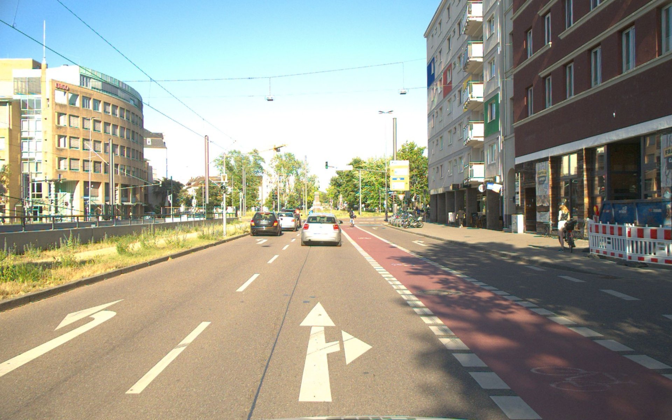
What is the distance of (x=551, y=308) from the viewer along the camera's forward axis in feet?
29.4

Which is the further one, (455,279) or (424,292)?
(455,279)

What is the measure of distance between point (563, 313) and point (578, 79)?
20084mm

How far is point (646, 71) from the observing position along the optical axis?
796 inches

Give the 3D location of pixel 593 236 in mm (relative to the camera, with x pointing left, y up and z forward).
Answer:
(-7899, -877, 17693)

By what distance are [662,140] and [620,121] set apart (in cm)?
304

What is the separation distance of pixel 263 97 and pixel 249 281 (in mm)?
23996

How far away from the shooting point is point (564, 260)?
17.4 meters

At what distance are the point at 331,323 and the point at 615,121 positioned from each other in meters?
19.0

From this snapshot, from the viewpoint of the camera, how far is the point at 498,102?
37878mm

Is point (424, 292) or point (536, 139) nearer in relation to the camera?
point (424, 292)

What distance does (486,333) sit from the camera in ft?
23.6

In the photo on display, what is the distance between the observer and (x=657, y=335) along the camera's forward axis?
7074mm

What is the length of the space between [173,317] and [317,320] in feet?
6.69

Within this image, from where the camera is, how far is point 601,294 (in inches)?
419

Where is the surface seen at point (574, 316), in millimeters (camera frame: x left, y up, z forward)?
(-3412, -1539, 8285)

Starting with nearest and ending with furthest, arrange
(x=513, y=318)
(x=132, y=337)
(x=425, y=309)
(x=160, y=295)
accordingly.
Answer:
(x=132, y=337)
(x=513, y=318)
(x=425, y=309)
(x=160, y=295)

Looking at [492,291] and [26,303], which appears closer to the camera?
[26,303]

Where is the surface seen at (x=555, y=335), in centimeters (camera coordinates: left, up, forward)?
(-268, -154, 708)

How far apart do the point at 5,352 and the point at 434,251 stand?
726 inches

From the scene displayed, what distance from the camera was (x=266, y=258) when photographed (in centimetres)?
1840

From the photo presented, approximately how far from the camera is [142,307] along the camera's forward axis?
339 inches

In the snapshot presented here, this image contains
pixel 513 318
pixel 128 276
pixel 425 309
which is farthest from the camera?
pixel 128 276
